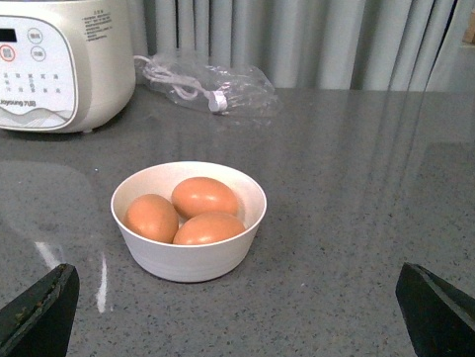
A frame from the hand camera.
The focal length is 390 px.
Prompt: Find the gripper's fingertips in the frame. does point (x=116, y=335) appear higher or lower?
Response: lower

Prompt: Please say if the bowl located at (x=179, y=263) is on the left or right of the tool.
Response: left

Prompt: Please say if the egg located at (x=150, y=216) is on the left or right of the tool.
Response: left

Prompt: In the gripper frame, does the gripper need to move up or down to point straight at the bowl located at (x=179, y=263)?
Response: down

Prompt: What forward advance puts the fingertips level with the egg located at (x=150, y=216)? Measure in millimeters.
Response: 167 millimeters

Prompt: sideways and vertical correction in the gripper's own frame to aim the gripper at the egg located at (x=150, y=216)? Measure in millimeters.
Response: left 44 millimeters and down 96 millimeters

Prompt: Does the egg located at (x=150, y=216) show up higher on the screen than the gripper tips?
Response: yes

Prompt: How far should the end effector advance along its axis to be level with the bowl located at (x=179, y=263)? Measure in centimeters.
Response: 13.1 centimeters

